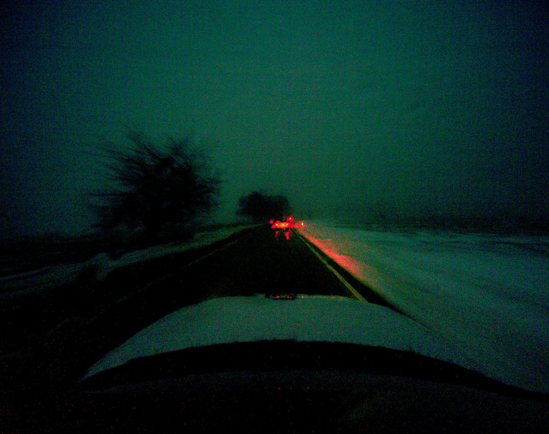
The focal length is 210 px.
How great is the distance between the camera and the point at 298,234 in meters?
17.9

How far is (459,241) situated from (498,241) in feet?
6.23

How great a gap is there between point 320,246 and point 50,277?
30.3 feet

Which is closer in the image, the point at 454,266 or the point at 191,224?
the point at 454,266

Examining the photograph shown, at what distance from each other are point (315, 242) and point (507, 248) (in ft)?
29.0

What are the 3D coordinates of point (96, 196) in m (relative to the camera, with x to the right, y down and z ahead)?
(-9.97, -1.03, 11.28)

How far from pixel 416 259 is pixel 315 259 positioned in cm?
364

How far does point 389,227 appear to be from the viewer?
985 inches

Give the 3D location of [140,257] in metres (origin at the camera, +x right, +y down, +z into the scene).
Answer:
(-5.48, 1.63, 8.14)

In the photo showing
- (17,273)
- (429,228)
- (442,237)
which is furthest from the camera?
(429,228)

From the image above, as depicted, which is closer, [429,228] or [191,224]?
[191,224]

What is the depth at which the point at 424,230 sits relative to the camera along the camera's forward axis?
20.0 m

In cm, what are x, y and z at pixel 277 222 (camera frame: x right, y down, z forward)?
(-11, 75, 2411)

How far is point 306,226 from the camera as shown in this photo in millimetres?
24061

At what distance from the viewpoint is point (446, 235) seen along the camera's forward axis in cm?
1534

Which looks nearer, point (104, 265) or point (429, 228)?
point (104, 265)

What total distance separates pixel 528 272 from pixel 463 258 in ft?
5.67

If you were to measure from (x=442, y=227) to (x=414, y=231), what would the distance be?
266 inches

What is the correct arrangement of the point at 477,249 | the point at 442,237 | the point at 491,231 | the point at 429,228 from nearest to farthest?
the point at 477,249 → the point at 442,237 → the point at 491,231 → the point at 429,228

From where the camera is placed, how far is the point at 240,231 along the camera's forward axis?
71.6ft

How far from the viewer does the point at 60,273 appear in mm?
5950

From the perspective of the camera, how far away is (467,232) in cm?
1639

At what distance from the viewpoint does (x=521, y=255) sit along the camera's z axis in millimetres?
7923
